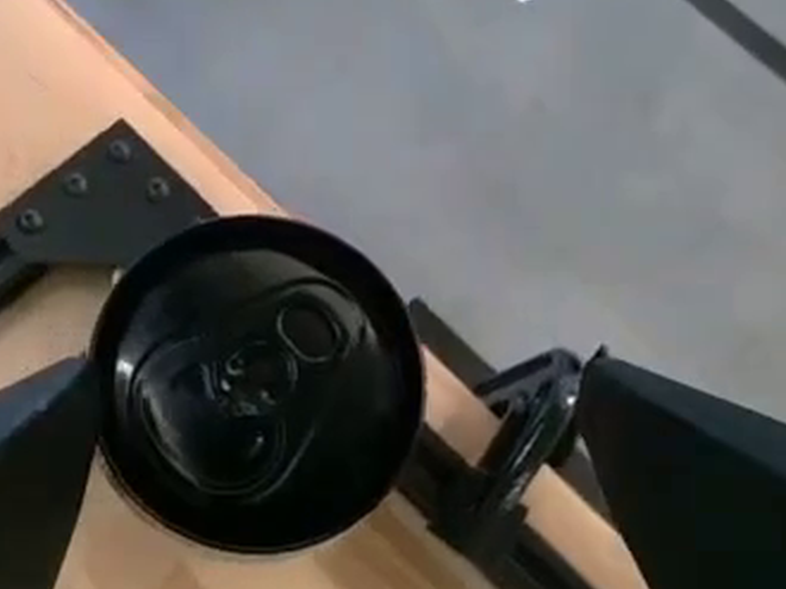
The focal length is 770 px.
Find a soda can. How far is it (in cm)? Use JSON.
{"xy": [258, 382], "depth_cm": 12.1}
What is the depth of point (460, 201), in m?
1.313
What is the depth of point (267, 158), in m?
1.301
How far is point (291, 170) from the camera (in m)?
1.296
